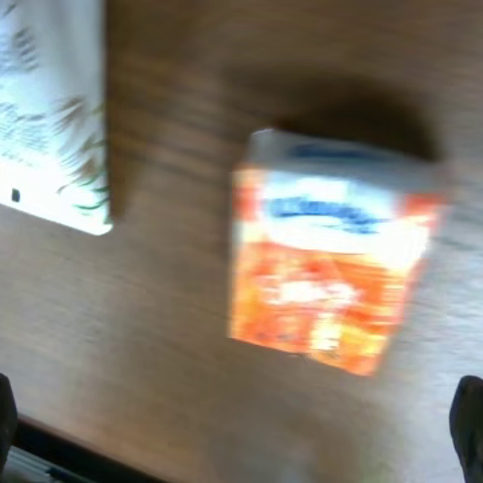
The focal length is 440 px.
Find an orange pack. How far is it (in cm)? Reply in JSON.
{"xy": [337, 200], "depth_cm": 11.3}
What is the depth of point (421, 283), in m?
0.149
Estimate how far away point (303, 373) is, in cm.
20.3
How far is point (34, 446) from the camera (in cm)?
37.9
